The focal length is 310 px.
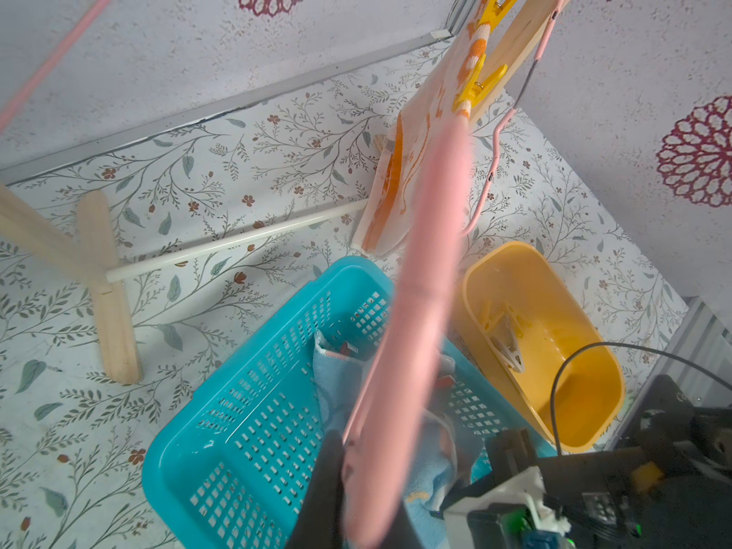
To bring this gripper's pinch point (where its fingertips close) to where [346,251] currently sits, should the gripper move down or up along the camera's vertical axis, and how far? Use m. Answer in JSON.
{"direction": "up", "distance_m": 0.080}

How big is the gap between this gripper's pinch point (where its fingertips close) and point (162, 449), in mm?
218

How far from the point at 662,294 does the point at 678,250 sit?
0.094m

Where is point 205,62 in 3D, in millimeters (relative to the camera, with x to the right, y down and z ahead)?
(-229, -283, 428)

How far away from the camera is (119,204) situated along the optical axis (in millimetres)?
375

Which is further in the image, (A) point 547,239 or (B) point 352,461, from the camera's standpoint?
(A) point 547,239

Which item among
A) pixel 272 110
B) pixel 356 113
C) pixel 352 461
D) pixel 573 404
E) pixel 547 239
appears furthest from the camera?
pixel 547 239

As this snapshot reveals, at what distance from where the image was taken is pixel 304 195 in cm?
44.4

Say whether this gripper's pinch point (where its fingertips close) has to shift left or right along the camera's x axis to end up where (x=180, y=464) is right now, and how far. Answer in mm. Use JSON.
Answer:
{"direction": "left", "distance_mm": 149}

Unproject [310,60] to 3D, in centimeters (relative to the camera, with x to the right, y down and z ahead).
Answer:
(-9.9, -35.9, 54.3)

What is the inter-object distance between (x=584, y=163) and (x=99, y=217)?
2.806 feet

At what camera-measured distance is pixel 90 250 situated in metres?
0.342

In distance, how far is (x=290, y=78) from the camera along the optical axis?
525 millimetres

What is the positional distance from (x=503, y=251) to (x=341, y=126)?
1.037 feet

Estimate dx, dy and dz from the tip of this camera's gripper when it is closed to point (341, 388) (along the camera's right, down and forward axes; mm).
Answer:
(-27, 70, 249)

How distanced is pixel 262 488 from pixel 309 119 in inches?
18.68

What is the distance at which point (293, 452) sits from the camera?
0.339 metres

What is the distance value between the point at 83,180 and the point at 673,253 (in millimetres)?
994

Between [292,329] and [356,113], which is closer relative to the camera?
[292,329]

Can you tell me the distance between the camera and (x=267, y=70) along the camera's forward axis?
0.502 m

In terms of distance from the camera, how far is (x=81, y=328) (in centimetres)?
32.6

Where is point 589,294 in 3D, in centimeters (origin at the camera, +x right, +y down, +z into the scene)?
(39.0, 3.3, 54.5)

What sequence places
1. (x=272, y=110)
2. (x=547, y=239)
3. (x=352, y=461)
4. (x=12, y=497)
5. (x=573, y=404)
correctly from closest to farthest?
(x=352, y=461) → (x=12, y=497) → (x=573, y=404) → (x=272, y=110) → (x=547, y=239)

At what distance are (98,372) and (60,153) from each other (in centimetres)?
27.5

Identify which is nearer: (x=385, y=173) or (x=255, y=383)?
(x=255, y=383)

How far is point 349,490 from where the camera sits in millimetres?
71

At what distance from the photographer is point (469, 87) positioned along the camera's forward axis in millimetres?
280
